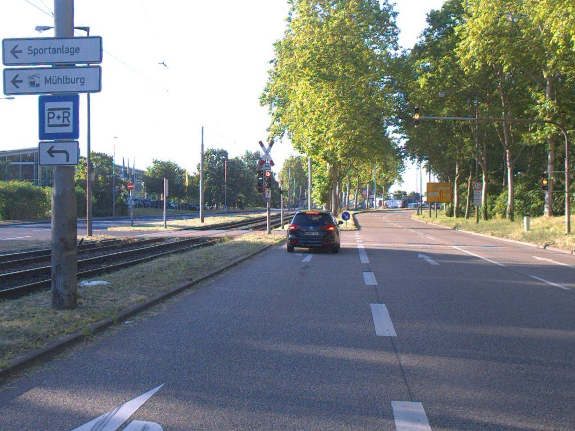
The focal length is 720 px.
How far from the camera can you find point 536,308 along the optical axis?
37.8 feet

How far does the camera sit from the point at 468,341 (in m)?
8.71

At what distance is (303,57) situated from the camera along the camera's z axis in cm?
5657

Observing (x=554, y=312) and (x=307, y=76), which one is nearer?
(x=554, y=312)

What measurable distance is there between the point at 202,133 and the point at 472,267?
152 feet

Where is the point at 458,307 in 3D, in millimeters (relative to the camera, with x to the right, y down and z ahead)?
(2698, 1392, 11559)

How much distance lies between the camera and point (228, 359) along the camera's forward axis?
7.33 m

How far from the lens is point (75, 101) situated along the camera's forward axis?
1162cm

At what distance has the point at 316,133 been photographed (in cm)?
5643

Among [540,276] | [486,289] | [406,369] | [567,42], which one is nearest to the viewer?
[406,369]

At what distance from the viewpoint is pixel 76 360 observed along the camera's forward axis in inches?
279

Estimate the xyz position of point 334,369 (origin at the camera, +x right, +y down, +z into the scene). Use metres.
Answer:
(0.45, 1.41, 6.94)

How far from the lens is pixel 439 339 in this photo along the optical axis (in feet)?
28.3

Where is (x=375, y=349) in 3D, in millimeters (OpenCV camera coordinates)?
(971, 1407, 8005)

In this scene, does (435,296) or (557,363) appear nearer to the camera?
(557,363)

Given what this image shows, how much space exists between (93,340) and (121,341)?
33cm

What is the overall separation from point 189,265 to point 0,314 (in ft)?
23.7

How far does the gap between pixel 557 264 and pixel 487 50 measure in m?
37.0

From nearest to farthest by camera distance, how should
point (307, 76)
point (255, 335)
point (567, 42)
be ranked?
point (255, 335) < point (567, 42) < point (307, 76)

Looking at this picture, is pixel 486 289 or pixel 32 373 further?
pixel 486 289

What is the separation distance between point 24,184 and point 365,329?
67335mm

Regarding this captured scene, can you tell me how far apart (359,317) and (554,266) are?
37.4ft

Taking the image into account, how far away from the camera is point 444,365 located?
7.24 meters
